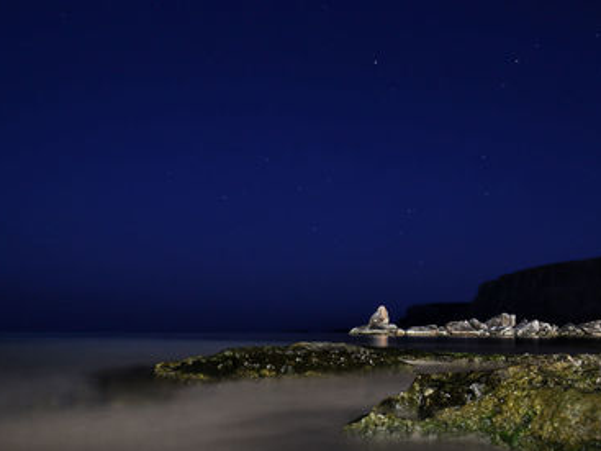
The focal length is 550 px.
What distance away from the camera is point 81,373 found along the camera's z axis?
25.9 meters

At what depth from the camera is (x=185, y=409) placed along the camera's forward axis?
13895 mm

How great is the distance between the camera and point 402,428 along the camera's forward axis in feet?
30.6

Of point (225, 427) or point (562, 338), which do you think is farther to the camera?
point (562, 338)

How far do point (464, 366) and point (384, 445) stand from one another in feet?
53.0

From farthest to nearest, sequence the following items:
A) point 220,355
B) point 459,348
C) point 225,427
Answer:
1. point 459,348
2. point 220,355
3. point 225,427

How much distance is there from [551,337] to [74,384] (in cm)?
5824

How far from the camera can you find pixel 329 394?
15.4 m

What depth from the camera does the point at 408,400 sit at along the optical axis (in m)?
9.97

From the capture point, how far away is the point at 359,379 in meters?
18.7

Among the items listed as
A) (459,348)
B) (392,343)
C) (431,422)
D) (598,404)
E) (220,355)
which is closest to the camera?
(598,404)

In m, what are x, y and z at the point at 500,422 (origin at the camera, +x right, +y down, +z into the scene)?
(3.19, 3.14, 8.43)

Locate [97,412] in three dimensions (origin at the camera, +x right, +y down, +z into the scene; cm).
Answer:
(-484, 452, 1395)

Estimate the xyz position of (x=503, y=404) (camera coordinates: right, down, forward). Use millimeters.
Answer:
(3330, 2936, 8663)

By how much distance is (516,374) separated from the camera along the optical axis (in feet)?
30.4

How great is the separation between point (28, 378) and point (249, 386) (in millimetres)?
11518

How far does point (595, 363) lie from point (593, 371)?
0.61 meters

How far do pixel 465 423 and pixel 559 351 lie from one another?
29.5m

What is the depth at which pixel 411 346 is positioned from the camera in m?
44.9

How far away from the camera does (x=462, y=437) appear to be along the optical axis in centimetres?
870

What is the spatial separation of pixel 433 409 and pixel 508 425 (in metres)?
1.52

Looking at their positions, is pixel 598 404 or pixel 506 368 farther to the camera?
pixel 506 368
